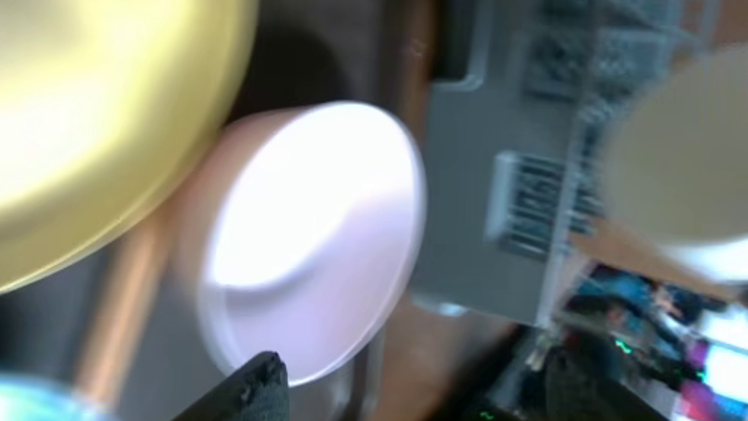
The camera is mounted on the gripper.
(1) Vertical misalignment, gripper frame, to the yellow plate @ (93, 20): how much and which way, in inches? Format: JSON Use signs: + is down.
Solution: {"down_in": -2.2}
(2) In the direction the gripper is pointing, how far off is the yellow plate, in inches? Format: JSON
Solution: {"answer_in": 3.4}
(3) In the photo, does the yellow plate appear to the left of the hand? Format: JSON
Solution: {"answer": true}
